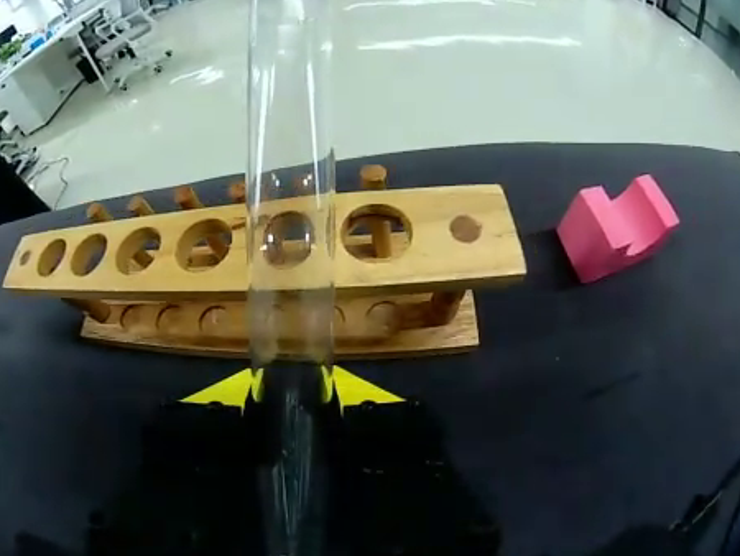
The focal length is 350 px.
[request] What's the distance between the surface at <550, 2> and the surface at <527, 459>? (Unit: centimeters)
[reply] 402.9cm
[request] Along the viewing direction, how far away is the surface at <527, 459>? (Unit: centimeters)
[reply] 14.2cm
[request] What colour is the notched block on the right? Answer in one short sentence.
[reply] The notched block is pink.
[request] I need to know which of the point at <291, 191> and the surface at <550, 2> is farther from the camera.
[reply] The surface at <550, 2>
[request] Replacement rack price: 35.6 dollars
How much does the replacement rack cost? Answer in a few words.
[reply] 35.6 dollars
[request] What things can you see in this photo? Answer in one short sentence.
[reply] There is a clear glass tube, a rack with round holes, a notched block, a dark tabletop, yellow-tipped gripper jaws, and an office chair and desk in the background.
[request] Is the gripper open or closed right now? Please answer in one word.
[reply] Closed
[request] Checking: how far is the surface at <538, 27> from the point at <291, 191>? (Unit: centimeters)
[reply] 311.4cm
